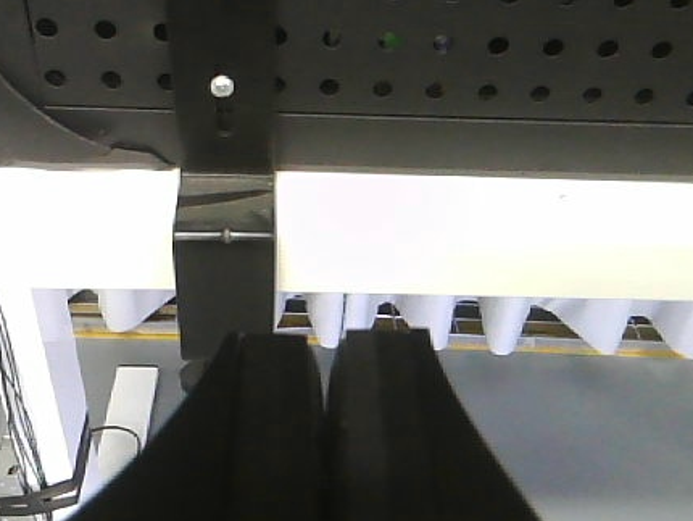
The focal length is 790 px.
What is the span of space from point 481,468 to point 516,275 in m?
0.184

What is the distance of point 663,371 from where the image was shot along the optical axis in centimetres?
134.2

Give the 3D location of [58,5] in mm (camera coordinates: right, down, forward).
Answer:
(-85, -75, 225)

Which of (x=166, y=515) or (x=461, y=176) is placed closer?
(x=166, y=515)

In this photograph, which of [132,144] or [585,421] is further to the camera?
[585,421]

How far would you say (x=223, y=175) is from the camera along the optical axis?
0.257m

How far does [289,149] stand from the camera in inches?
10.27

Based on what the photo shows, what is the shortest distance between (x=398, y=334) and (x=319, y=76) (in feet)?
0.488

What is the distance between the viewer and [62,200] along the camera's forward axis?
258mm

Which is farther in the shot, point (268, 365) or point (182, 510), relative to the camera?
point (268, 365)

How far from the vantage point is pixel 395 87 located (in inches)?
9.69

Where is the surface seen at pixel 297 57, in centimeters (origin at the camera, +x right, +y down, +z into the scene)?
(-1.5, -6.2, 23.7)

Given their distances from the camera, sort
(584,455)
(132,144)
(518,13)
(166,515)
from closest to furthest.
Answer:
(166,515) < (518,13) < (132,144) < (584,455)

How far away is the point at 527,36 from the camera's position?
0.777ft

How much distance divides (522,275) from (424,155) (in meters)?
0.051

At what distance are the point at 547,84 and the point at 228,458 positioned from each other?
0.198 m

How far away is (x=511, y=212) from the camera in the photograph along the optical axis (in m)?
0.265

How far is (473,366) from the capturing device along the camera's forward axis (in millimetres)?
1319

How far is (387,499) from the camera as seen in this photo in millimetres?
78

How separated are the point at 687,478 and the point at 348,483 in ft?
4.111

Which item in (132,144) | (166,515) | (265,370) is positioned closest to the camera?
(166,515)

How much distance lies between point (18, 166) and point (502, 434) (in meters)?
1.063

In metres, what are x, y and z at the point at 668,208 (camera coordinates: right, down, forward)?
(0.108, -0.018, 0.271)
